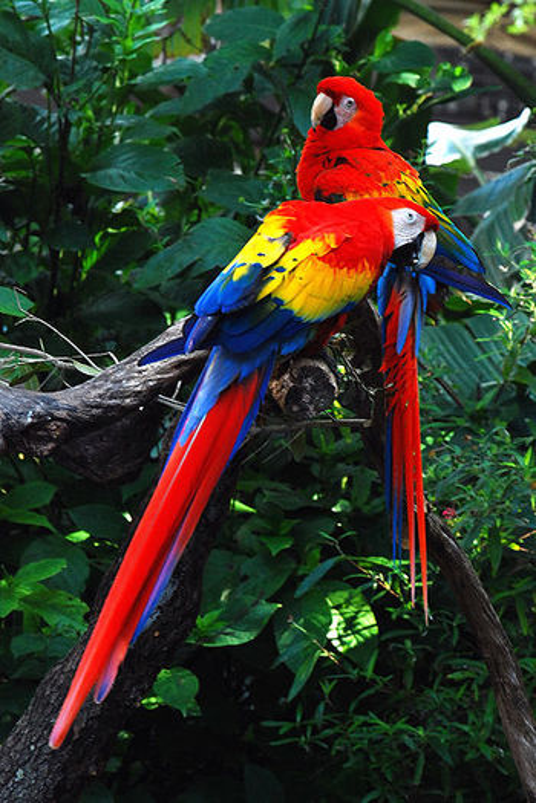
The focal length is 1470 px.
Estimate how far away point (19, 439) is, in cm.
152.0
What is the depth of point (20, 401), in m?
1.52
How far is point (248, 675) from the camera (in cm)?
218.2
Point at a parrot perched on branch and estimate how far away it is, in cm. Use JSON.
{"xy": [238, 377], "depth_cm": 139.7}
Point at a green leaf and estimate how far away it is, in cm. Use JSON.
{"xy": [195, 251], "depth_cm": 205.8}
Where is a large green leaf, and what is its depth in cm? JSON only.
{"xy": [302, 633], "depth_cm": 193.5}
